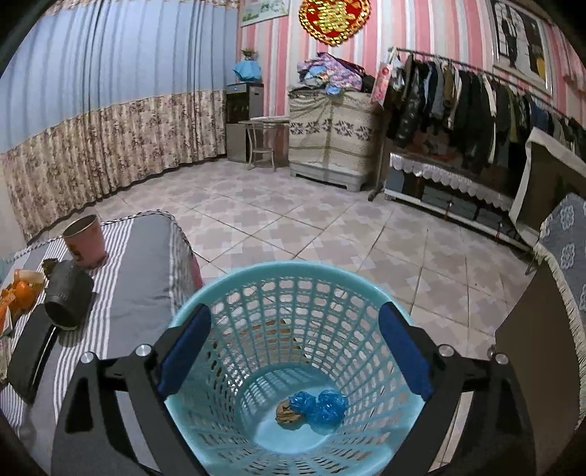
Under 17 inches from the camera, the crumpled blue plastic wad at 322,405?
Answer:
Yes.
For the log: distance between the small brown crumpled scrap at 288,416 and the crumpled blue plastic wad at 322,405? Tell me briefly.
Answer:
Straight line: 2.2 inches.
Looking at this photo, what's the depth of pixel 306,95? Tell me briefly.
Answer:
Around 65.6 inches.
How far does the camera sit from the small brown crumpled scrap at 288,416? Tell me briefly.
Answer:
Around 10.5 inches.
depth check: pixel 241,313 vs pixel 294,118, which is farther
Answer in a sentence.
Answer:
Pixel 294,118 lies farther out.
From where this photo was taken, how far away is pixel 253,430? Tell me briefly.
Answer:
10.3 inches, roughly.
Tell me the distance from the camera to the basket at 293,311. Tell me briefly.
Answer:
Around 11.8 inches.
